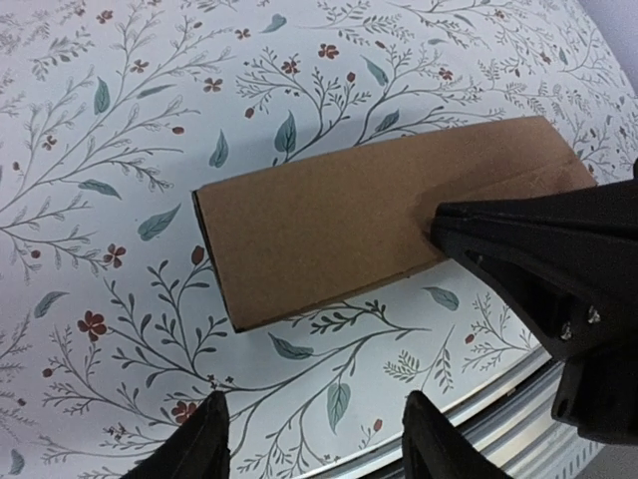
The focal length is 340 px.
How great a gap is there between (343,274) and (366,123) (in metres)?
0.154

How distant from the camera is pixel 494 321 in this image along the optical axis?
22.3 cm

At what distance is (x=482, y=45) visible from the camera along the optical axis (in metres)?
0.279

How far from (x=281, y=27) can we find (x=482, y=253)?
9.18 inches

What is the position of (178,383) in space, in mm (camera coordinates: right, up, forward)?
(-81, -88, 177)

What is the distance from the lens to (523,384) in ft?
0.756

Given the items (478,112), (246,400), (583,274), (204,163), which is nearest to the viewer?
(583,274)

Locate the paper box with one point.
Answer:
(329, 220)

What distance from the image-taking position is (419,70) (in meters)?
0.253

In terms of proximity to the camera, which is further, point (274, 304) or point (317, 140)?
point (317, 140)

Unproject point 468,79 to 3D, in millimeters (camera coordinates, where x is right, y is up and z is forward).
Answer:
(137, 139, 263)

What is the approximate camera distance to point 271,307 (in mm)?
105

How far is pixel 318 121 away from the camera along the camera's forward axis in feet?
0.740

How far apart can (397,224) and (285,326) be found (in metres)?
0.107

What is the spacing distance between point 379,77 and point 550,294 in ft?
0.671

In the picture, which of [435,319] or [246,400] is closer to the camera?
[246,400]

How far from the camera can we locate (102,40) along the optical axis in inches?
8.17

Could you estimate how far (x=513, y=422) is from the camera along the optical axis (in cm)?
21.2
